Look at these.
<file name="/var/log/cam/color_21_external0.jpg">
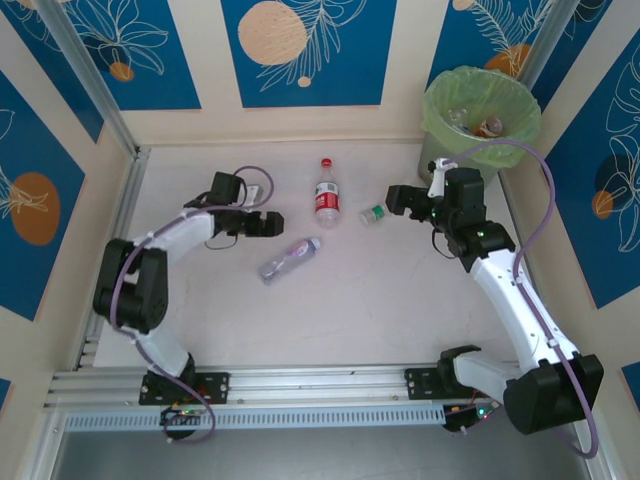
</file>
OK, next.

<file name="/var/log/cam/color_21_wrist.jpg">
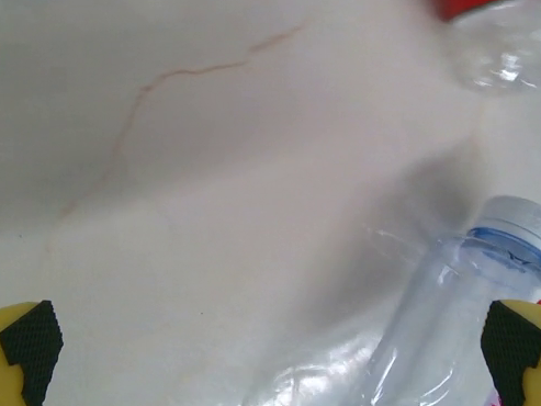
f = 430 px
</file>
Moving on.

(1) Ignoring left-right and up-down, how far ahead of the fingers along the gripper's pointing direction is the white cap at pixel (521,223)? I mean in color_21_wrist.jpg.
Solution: 7.9 centimeters
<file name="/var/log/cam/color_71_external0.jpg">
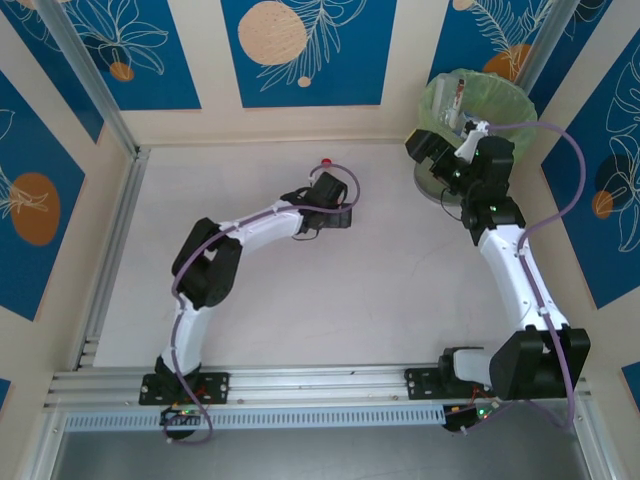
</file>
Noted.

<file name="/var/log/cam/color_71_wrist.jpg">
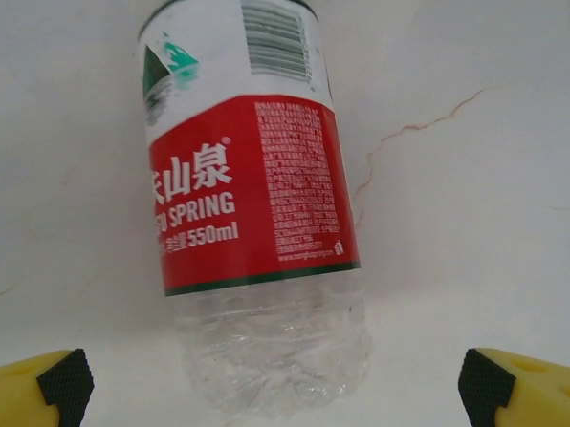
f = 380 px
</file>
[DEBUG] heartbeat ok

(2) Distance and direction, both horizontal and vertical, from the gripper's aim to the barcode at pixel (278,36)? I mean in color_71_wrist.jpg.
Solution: right 0.2 centimeters, then up 7.5 centimeters
